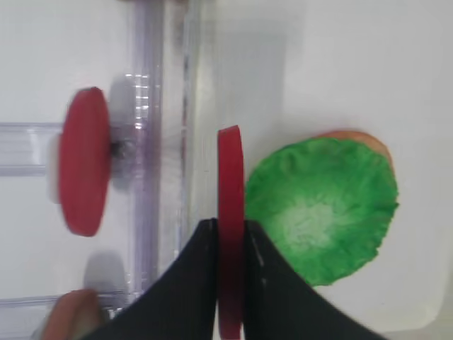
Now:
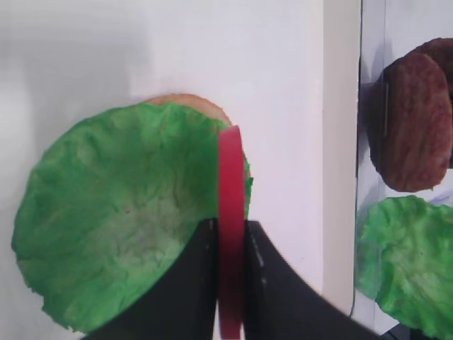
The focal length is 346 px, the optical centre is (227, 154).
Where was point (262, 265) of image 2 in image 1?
on the gripper
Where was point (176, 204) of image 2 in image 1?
[333, 210]
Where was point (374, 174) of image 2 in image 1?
out of view
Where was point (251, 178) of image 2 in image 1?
[397, 204]
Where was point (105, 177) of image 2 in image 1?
[293, 182]
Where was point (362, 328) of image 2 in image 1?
on the gripper
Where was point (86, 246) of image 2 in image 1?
[270, 223]
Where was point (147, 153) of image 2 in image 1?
[323, 171]
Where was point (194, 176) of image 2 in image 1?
[351, 194]
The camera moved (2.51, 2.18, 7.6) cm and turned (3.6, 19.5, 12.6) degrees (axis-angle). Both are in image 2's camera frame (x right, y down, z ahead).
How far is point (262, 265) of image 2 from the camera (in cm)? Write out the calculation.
In image 1: it moves with the camera, so can't triangulate
Estimated depth ≈ 8.6 cm
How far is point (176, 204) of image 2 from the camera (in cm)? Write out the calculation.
In image 1: (333, 210)
Lens distortion: small
Corrected for the turn = (333, 210) rotated by (-3.6, -19.5, -12.6) degrees = (225, 218)
Parallax in x = 225 - 176 = 49 px
Pixels from centre = 225 - 227 = -2 px
Depth = (focal length * move right - pixels from centre * move ahead) / parallax = (346 * 2.51 - (-2) * 7.6) / 49 = (868.46 - (-15.2)) / 49 = 883.66 / 49 = 18.0 cm
